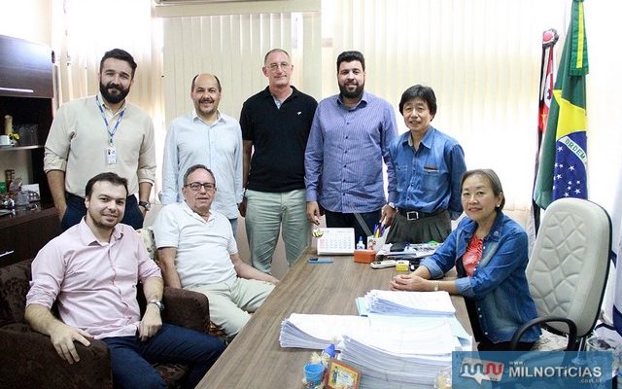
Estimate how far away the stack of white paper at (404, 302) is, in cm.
176.7
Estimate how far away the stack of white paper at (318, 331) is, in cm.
157.8
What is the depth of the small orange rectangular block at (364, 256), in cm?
244.5
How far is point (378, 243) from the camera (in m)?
2.54
